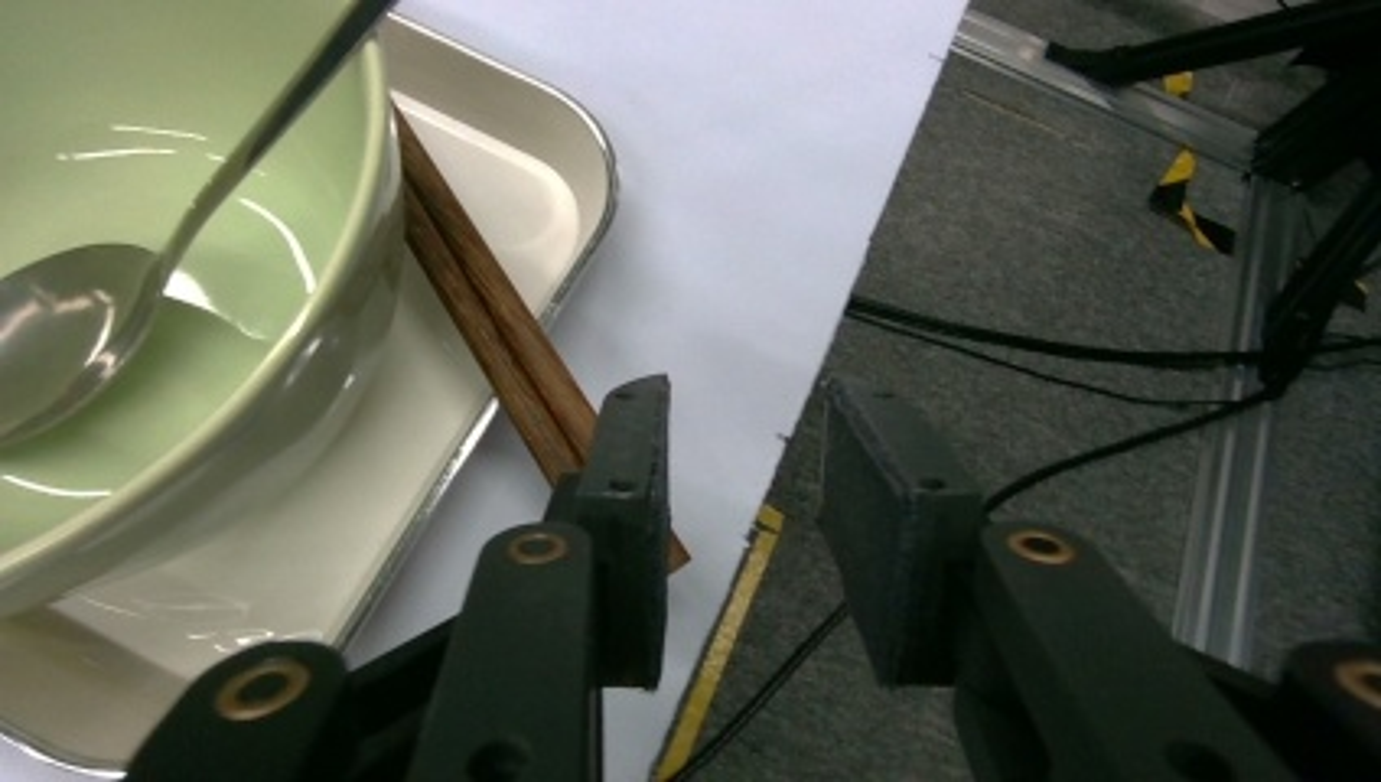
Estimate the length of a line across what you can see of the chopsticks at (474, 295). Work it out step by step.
Actual size ≈ 1.4 cm
Edge pixels: (449, 311), (507, 275)
Size in pixels = √((507 - 449)² + (311 - 275)²) = 68 px
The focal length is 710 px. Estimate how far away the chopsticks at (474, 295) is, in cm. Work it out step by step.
Depth = focal length × actual size / size in pixels = 710 × 1.4 / 68 = 14.6 cm
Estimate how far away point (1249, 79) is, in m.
1.103
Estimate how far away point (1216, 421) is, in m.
0.897
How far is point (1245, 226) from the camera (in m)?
0.997
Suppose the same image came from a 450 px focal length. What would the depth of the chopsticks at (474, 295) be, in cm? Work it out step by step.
Depth = focal length × actual size / size in pixels = 450 × 1.4 / 68 = 9.3 cm
